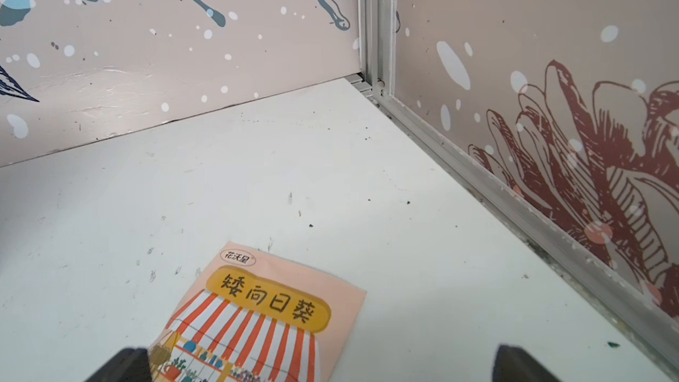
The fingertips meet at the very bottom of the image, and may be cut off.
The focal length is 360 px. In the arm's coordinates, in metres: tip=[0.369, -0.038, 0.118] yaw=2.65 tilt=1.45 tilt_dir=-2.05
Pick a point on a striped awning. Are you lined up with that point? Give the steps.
Striped awning: pixel (247, 343)
Spot straight below the gripper: below the image
Offset right in the image ≈ -0.049 m
Offset up in the image ≈ 0.072 m
Image right, in the arm's axes = (cos(yaw), sin(yaw)) = (cos(2.65), sin(2.65)) = (-0.882, 0.472)
Image up, in the arm's axes = (-sin(yaw), cos(yaw)) = (-0.472, -0.882)
Move = offset right * image right + offset up * image up = -0.049 * (-0.882, 0.472) + 0.072 * (-0.472, -0.882) = (0.009, -0.087) m
Goal = tip + move = (0.369, -0.038) + (0.009, -0.087) = (0.378, -0.125) m
Distance to move = sqrt(0.009^2 + (-0.087)^2) = 0.087 m
Lined up (within 0.02 m)? 0.087 >= 0.02, so no
